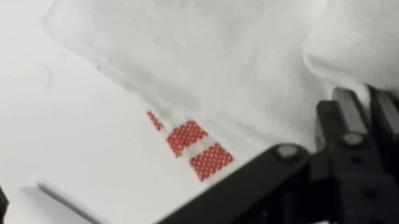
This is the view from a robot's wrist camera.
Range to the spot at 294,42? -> 171 millimeters
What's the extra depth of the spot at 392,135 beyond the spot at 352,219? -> 41 millimeters
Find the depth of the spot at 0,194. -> 2039 millimeters
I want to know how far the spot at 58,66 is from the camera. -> 300 millimeters
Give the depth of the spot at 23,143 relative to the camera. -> 362 millimeters
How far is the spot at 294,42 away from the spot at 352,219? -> 95 millimeters
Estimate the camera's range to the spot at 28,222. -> 368 millimeters
